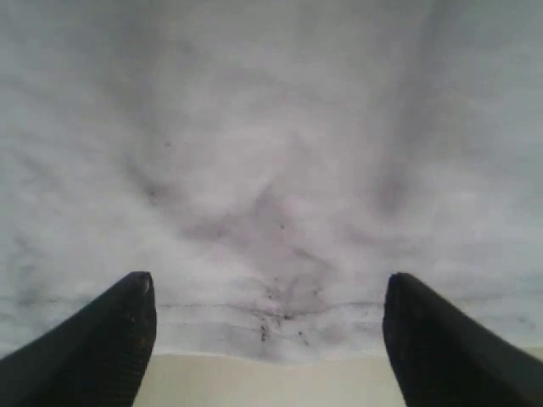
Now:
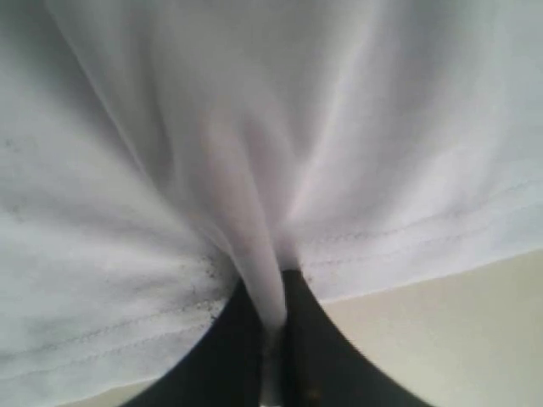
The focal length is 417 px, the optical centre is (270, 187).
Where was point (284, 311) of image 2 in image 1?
on the gripper
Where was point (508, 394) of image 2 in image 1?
out of view
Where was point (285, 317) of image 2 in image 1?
on the gripper
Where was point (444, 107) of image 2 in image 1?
out of view
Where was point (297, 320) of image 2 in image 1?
on the gripper
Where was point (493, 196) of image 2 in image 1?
out of view
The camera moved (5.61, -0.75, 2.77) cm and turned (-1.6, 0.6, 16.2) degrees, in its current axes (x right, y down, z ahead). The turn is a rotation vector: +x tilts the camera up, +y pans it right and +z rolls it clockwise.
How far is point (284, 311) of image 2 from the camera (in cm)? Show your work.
In image 1: it moves with the camera, so can't triangulate
Depth by eye ~ 9.4 cm
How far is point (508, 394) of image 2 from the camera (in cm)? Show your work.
In image 1: out of view, so can't triangulate
Depth by eye ~ 13.5 cm
